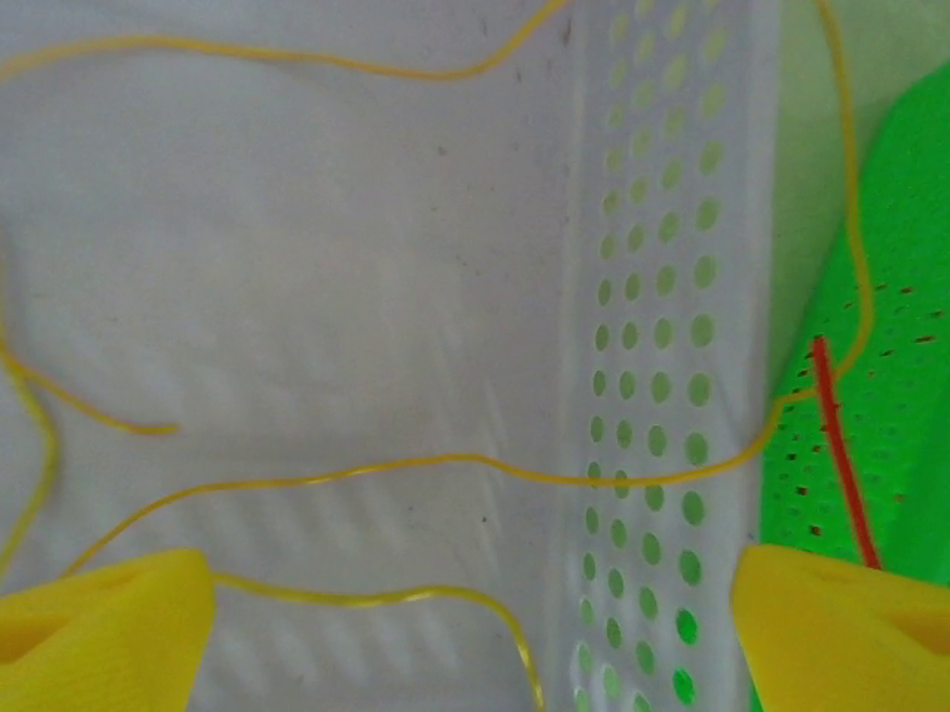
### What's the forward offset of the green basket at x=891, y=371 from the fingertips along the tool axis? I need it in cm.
7.0

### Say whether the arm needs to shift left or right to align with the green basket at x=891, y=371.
right

